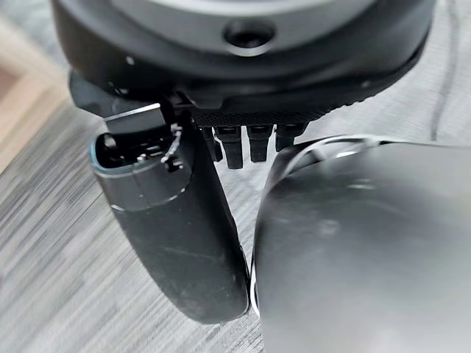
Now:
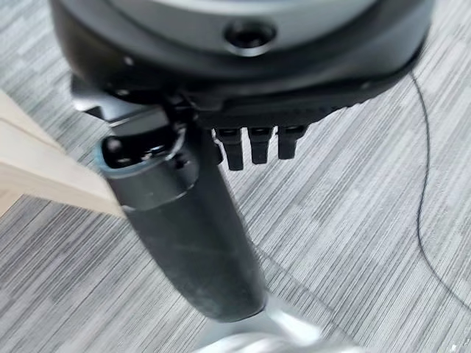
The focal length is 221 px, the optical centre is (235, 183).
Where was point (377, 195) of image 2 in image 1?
[378, 119]
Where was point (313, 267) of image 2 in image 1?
hidden
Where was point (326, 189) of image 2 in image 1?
hidden
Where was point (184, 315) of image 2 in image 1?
hidden
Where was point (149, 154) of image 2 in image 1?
moved
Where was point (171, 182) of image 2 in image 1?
on the gripper
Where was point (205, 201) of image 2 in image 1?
on the gripper
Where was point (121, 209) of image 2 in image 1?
on the gripper
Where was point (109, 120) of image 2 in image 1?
on the gripper
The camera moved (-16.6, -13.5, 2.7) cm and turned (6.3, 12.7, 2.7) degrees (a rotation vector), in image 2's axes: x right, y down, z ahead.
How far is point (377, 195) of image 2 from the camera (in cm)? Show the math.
In image 1: (378, 119)
Lens distortion: small
Corrected for the turn = (378, 119) rotated by (-6.3, -12.7, -2.7) degrees = (312, 145)
Parallax in x = 312 - 377 = -65 px
Pixels from centre = 312 - 235 = 77 px
Depth = (focal length × move right - pixels from centre × move ahead) / parallax = (221 × (-16.6) - 77 × 2.7) / (-65) = (-3668.6 - 207.9) / (-65) = -3876.5 / (-65) = 59.6 cm
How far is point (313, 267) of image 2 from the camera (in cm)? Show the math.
In image 1: hidden, so can't triangulate
Depth by eye ≈ 54.8 cm
